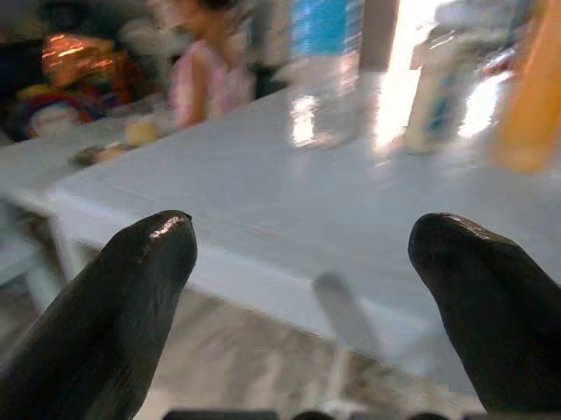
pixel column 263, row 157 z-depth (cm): 41.1
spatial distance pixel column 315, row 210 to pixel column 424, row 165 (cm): 16.0
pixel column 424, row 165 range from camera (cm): 39.0
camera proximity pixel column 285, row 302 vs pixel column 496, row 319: pixel column 496, row 319
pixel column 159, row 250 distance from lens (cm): 7.7
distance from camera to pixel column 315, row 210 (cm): 30.6
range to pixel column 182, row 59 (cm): 88.9
